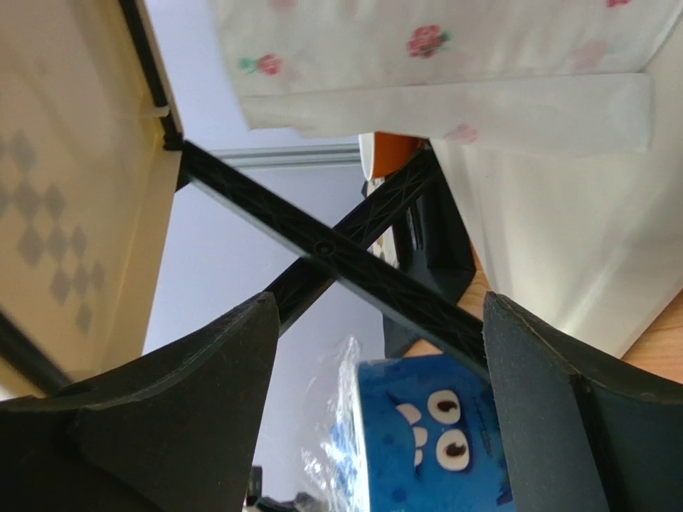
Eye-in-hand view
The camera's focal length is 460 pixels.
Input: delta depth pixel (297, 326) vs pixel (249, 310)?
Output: 712 mm
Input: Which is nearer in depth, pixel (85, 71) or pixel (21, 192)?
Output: pixel (21, 192)
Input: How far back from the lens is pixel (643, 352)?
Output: 165 mm
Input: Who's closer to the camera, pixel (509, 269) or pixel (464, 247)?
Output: pixel (509, 269)
